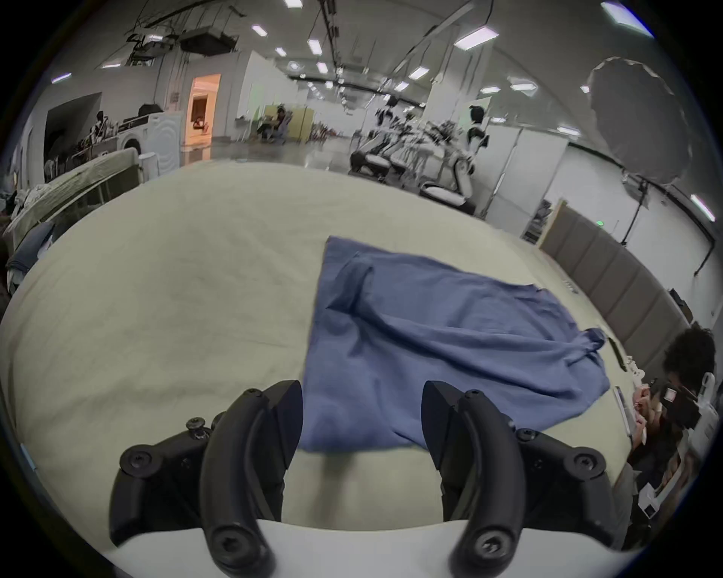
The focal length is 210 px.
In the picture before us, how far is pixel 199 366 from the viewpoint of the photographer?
0.140m

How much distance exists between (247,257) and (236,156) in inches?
181.24

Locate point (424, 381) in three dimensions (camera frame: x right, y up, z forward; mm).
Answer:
(58, -84, 179)

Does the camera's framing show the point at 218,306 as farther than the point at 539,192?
No

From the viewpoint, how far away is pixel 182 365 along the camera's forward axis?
0.439ft

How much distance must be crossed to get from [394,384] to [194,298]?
0.224 metres

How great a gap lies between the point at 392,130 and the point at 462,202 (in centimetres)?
186.6

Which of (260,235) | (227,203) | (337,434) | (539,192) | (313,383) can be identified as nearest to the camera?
(337,434)

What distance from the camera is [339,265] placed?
0.293m

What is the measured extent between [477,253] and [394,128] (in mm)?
3585

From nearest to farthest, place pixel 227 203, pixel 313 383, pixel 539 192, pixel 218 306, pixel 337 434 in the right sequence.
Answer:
pixel 337 434 → pixel 313 383 → pixel 218 306 → pixel 227 203 → pixel 539 192

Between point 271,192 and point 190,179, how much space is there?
0.343 m

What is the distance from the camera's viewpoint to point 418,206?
2.390 feet

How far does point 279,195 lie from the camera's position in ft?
1.553

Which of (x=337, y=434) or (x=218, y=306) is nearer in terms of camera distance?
(x=337, y=434)

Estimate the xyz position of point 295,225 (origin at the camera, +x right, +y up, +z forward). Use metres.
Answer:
(-0.119, 0.116, 0.362)

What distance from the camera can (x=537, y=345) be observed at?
0.256 meters

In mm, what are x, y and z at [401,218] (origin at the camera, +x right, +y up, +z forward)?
(107, 194, 548)

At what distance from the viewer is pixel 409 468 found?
0.400 feet

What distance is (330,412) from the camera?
0.144 meters

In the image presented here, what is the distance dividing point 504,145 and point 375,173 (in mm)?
2336

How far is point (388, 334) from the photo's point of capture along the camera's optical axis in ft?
0.713
